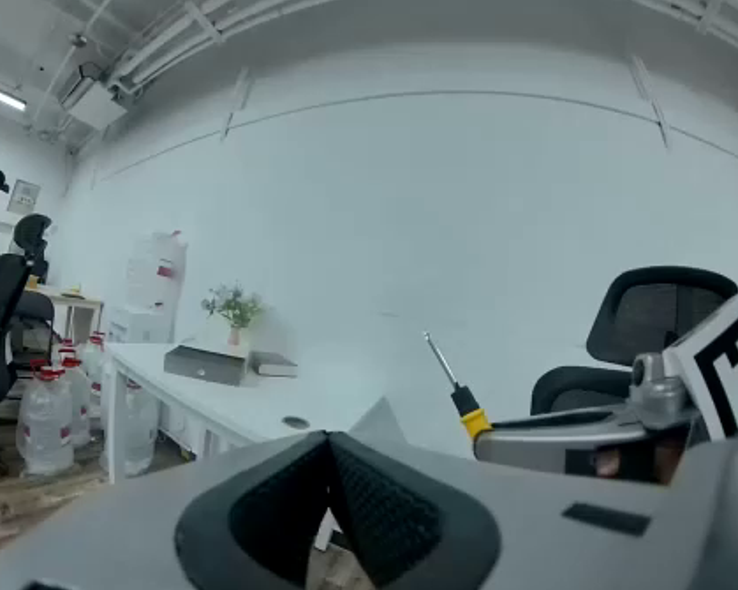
### Which is the closer of the two, the surface at (289, 414) or the surface at (476, 108)?
surface at (289, 414)

### Report the depth difference of the surface at (365, 319) with respect to the surface at (192, 386). I need it in centimeters. Digits only.
48.4

### Could you estimate how far the surface at (127, 367) is from the camera in centimeters? Digits only.
62.2

### For this image, determine the depth of the surface at (346, 226). I need it in centimeters. Digits only.
116.2

### Between the surface at (346, 226) and the surface at (365, 319), what's the distance in centimeters? Digits only.
42.5

### depth of the surface at (462, 201)
I need it in centimeters. Digits only.
104.7

